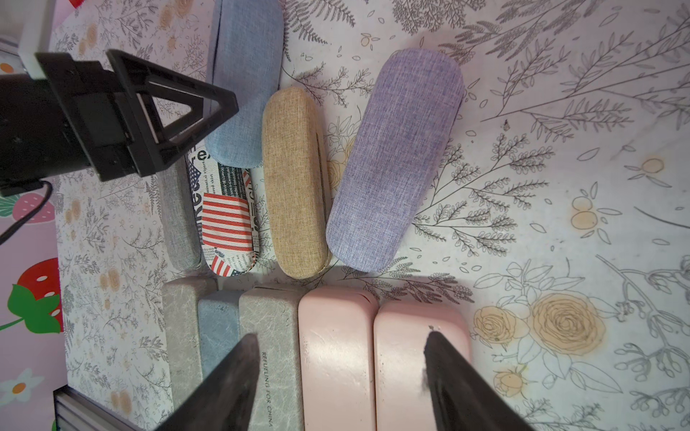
Determine the physical width of the tan case at <295, 182>. (Unit: millimetres) Digits only.
Answer: 62
Determine the physical width of the purple case at <395, 160>. (Unit: millimetres) Digits only.
Answer: 64
how far away is the tan case at <295, 182> from the purple case at <395, 160>
(Unit: millimetres) Digits only.
Answer: 89
How far back from the lens is the flag-print case at <227, 223>? (Unit: millimetres) Digits only.
Answer: 254
